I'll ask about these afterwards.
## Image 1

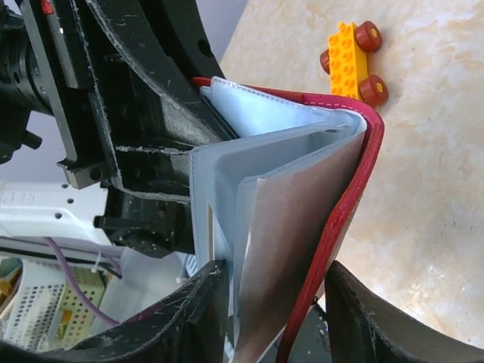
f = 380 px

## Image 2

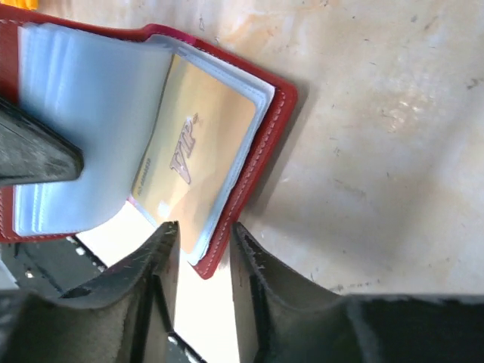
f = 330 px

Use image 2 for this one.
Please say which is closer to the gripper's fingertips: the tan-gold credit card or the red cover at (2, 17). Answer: The tan-gold credit card.
